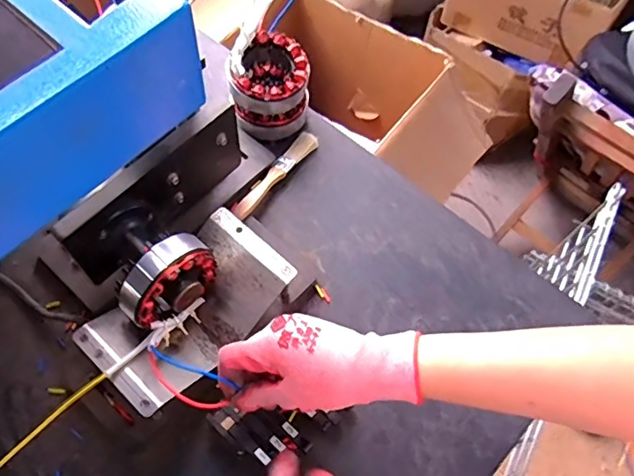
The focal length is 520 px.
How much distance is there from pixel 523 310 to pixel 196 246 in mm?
326

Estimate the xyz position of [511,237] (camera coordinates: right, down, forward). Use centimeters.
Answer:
(48.5, 0.3, 137.9)

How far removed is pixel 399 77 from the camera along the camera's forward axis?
1191mm

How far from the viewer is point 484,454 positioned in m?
0.464

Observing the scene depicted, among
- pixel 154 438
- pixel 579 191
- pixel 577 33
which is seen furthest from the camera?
pixel 579 191

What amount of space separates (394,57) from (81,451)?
0.994 m

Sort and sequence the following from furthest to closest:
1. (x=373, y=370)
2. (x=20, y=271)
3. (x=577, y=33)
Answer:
(x=577, y=33)
(x=20, y=271)
(x=373, y=370)

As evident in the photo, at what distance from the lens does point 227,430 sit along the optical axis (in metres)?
0.425

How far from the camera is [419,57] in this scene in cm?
113.1

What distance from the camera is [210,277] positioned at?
465 mm

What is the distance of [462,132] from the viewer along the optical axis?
1119 millimetres

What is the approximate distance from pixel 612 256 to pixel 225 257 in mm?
1252

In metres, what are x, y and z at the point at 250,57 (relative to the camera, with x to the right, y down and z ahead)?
(-0.075, -0.196, 0.587)

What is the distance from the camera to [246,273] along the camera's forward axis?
1.549 feet

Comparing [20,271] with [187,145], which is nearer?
[187,145]

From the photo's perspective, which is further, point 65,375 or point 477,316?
point 477,316

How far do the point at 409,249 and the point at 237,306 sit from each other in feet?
0.647

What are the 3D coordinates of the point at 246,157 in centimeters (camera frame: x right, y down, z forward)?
(-8.1, -8.9, 58.7)

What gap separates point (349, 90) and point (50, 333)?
0.971 m

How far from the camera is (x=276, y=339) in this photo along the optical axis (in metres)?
0.371

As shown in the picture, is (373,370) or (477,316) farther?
(477,316)

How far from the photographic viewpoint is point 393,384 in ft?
1.156

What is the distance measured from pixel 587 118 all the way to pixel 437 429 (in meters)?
0.589
